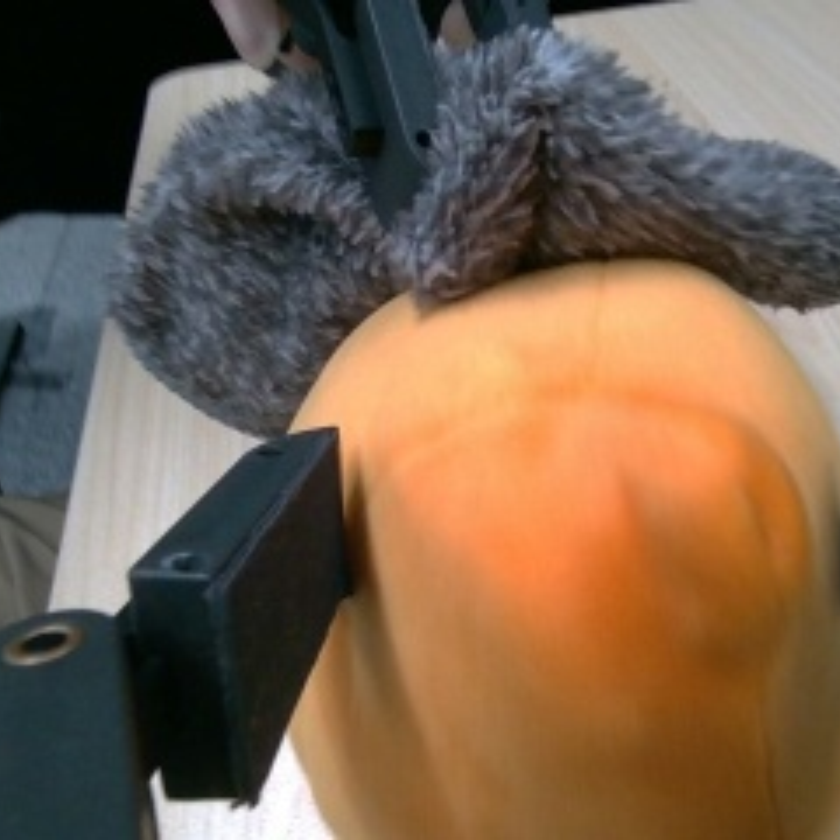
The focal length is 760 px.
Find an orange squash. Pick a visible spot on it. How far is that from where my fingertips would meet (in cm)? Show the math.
Where the fingertips would meet: at (577, 464), depth ≈ 11.2 cm
Orange squash: at (593, 677), depth ≈ 7.6 cm
Ahead = object depth - fingertip depth = 7.6 - 11.2 = -3.6 cm
Right of the fingertips ≈ -0.1 cm
Down from the fingertips ≈ 1.9 cm
Straight-line distance = √(ahead² + right² + down²) = √((-3.6)² + (-0.1)² + 1.9²) = 4.1 cm
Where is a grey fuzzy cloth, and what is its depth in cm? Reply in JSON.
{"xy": [575, 180], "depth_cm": 11.1}
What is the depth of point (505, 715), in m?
0.078
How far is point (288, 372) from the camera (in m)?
0.149
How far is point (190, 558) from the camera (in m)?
0.066
